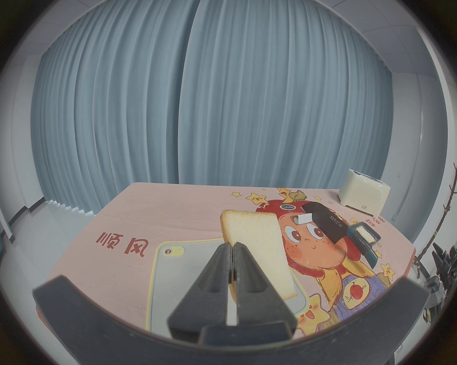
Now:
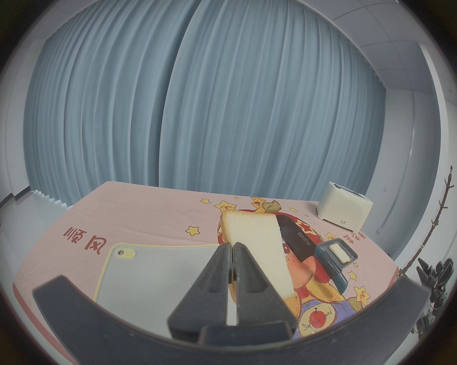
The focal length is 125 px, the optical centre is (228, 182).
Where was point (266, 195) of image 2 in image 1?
[285, 186]
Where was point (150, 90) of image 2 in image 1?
[163, 90]
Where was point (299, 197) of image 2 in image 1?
[317, 187]
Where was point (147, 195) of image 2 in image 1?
[178, 193]
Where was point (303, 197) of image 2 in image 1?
[321, 187]
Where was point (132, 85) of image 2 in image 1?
[143, 87]
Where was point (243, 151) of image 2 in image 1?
[260, 144]
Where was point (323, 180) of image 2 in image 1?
[338, 168]
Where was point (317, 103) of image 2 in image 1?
[327, 91]
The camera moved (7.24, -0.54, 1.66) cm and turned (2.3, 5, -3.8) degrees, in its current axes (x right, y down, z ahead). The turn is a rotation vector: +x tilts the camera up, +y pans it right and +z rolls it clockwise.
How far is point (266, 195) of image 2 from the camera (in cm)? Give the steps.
Same point in image 1: (285, 186)
Lens distortion: small
Corrected for the turn = (285, 186) rotated by (-2.3, -5, 3.8) degrees = (272, 194)
Disparity in x = 272 - 266 = 6 px, too small to triangulate
Estimated depth: about 119.9 cm
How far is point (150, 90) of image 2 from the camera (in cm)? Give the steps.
Same point in image 1: (163, 90)
Lens distortion: too large to triangulate
Estimated depth: about 67.9 cm
